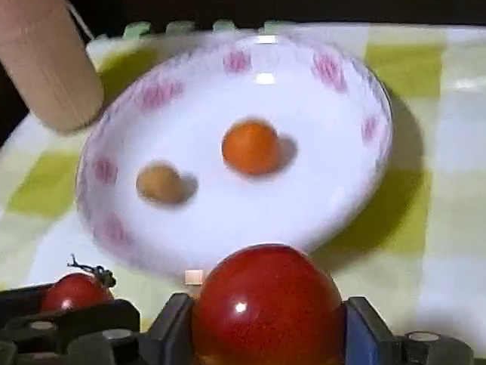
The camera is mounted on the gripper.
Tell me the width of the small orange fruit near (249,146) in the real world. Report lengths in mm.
32

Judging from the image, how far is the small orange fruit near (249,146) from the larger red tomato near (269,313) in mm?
191

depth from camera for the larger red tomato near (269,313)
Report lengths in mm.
128

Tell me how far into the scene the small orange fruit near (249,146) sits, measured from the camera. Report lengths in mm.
312

